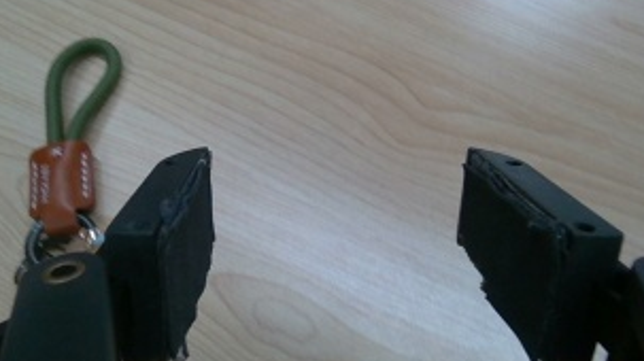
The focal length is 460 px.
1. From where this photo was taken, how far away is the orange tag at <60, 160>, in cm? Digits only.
19.6
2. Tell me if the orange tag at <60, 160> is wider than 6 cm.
No.
